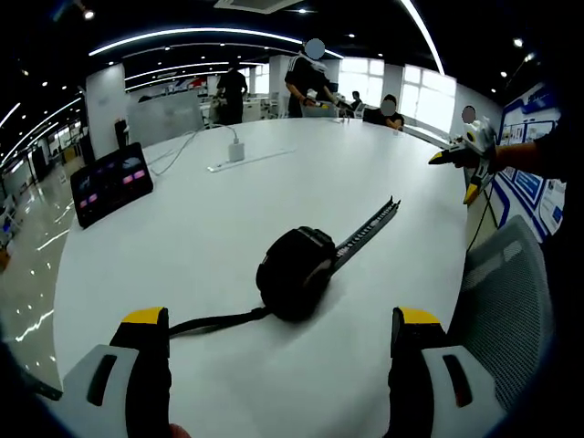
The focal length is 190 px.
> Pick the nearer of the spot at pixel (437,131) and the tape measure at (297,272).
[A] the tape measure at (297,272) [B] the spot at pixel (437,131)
A
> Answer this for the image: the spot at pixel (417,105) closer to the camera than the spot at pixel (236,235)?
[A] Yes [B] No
B
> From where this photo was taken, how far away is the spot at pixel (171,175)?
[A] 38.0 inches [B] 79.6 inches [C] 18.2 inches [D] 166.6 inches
C
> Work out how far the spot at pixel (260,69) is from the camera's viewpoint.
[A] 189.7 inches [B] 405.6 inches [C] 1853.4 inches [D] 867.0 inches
A
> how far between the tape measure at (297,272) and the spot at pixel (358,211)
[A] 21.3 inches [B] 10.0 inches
B
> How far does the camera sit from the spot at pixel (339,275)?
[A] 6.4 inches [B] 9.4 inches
B
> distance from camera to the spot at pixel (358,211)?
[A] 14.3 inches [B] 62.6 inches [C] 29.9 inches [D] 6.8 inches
A
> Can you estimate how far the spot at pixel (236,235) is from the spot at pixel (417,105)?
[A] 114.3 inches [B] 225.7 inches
B
